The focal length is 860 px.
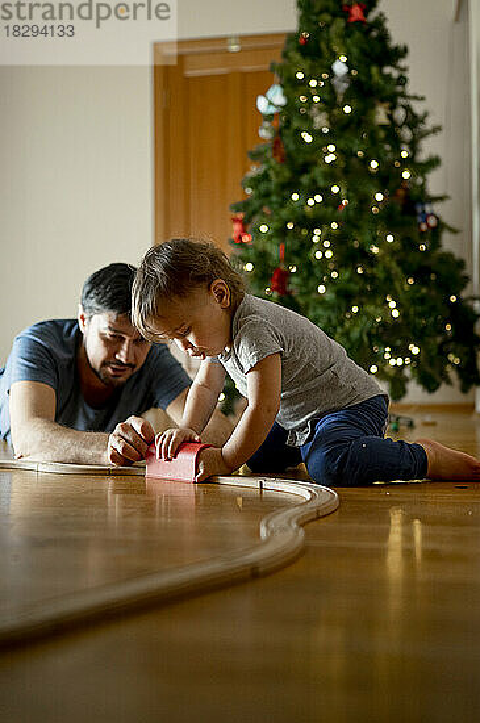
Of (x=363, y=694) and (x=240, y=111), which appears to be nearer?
(x=363, y=694)

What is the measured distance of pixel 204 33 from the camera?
5218 mm

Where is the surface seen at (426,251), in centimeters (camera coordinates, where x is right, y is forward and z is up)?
(74, 341, 44)

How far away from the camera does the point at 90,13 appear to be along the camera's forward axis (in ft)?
18.1

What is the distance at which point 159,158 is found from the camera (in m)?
5.33

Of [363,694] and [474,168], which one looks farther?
[474,168]

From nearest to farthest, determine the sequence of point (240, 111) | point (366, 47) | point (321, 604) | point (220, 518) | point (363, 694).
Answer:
point (363, 694)
point (321, 604)
point (220, 518)
point (366, 47)
point (240, 111)

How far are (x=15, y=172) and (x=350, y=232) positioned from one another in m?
3.04

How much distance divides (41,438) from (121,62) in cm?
418

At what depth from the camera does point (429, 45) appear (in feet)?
16.1

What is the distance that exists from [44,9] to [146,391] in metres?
4.27

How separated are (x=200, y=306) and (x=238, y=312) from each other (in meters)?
0.09

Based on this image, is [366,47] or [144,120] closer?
[366,47]

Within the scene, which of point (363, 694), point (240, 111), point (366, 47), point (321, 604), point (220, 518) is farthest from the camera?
point (240, 111)

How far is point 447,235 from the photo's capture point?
4808 mm

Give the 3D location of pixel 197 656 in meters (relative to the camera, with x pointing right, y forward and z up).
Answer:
(-0.03, 0.63, -0.22)

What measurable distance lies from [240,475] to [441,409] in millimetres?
3225

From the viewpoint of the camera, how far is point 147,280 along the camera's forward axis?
5.14ft

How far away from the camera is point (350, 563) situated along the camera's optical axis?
0.94 metres

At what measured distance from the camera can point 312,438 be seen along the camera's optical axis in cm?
177

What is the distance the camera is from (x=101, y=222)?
17.9 ft

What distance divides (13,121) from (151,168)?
99 centimetres

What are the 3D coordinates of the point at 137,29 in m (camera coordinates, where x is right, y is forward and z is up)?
(-0.64, 5.41, 2.09)
